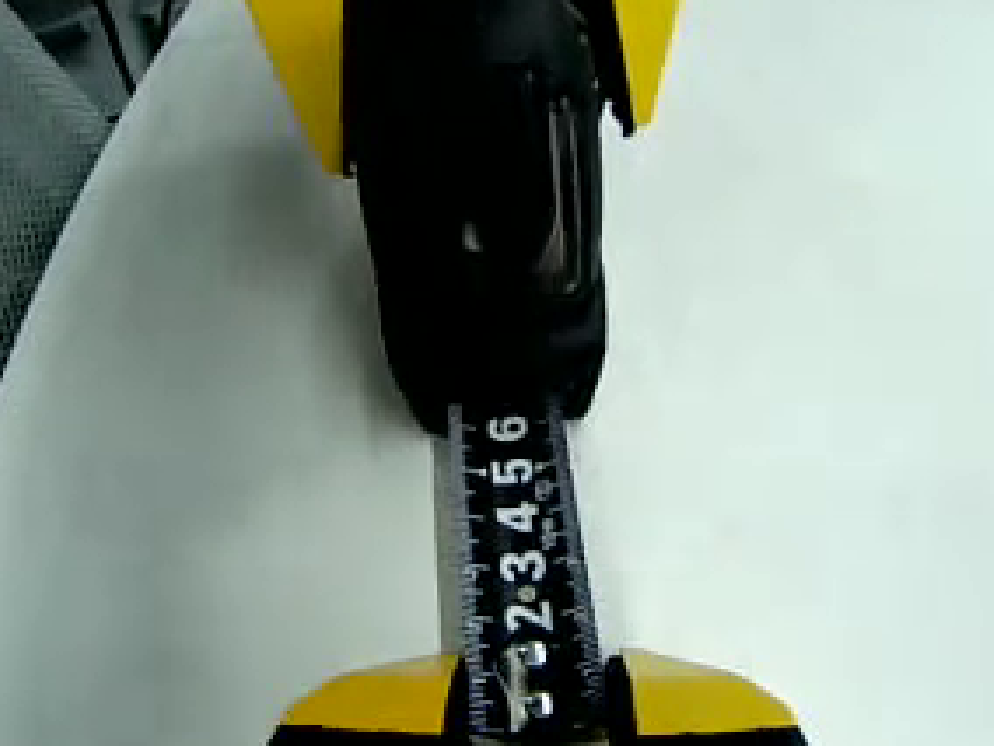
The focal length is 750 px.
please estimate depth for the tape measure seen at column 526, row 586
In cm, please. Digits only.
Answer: 12.3
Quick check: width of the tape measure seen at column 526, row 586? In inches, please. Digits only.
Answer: 0.9
